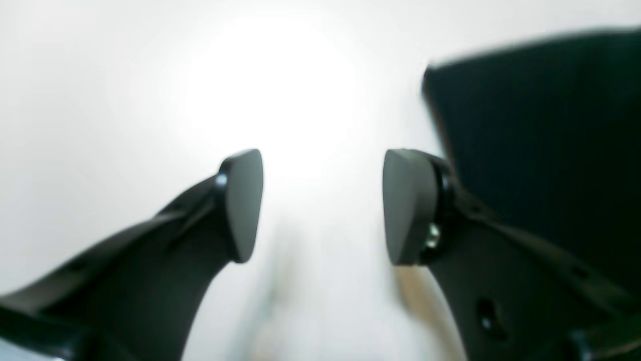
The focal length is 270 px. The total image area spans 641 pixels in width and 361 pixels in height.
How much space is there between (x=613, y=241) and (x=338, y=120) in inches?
6.69

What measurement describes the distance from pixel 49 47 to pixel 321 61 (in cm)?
17.2

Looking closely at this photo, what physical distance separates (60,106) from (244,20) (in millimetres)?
122

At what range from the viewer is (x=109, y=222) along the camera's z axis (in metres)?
0.150

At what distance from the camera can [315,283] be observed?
0.147 metres

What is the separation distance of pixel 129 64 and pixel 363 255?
0.182 m

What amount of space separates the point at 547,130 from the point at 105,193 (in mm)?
259

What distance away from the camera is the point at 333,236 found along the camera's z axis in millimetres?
150

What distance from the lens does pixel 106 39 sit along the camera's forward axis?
0.169 metres

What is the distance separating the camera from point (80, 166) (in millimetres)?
155

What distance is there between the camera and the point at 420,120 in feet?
0.538

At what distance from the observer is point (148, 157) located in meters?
0.156

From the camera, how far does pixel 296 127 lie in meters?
0.162

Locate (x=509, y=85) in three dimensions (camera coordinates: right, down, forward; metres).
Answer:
(0.114, -0.061, 0.167)

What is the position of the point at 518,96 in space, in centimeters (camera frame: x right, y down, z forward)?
(11.8, -5.4, 16.6)

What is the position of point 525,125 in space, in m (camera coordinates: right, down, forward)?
(0.120, -0.035, 0.163)

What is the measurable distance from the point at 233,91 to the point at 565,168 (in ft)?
0.665

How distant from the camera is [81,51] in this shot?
0.167 meters
